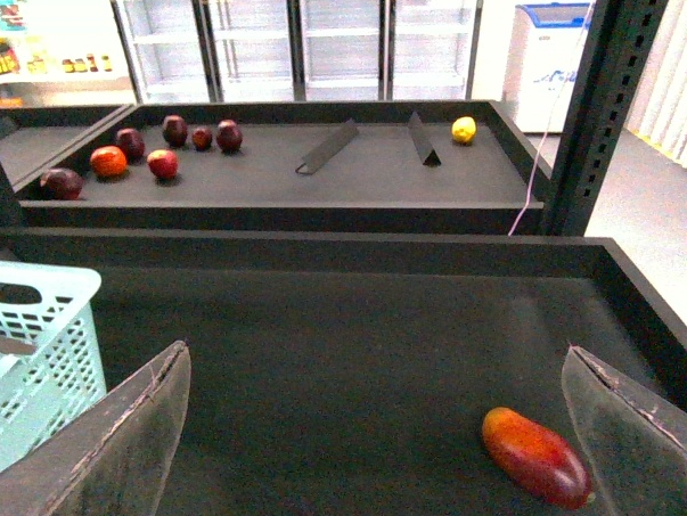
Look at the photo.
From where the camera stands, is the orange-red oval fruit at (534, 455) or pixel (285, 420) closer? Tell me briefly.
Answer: The orange-red oval fruit at (534, 455) is in front.
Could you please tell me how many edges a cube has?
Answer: 12 edges
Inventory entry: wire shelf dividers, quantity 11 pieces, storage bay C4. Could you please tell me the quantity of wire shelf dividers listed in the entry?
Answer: 11 pieces
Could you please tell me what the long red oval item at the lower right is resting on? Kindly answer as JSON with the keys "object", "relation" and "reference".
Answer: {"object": "long red oval item", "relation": "on", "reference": "black surface of the front display"}
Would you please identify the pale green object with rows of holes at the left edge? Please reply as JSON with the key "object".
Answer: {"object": "plastic basket"}
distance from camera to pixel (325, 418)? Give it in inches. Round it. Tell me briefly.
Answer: Somewhere near 22 inches.
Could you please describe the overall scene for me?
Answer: The photo shows black display bins in what looks like a shop, with a red oval item in the front one and a pale green basket at the left. A few red, orange and yellow fruit-like items lie in the bin behind it. Further back are glass-doored cabinets with mostly empty shelves.
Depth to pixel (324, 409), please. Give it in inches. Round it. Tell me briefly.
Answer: Roughly 23 inches.
